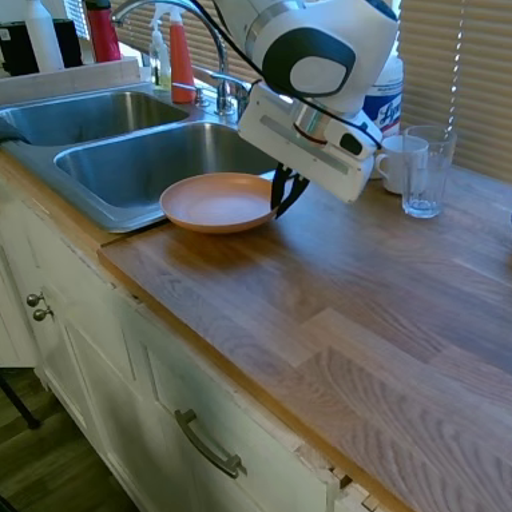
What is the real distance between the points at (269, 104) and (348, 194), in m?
0.160
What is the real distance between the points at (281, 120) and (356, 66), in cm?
14.4
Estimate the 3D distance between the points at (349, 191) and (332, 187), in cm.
2.6
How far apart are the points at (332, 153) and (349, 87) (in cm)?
9.9
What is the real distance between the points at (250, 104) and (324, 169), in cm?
13.2
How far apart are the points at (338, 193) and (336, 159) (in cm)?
4.8
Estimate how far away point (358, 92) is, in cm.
64.9
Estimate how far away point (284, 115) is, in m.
0.708
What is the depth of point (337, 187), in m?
0.735
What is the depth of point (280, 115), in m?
0.709
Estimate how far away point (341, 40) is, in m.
0.576
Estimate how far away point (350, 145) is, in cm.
67.8
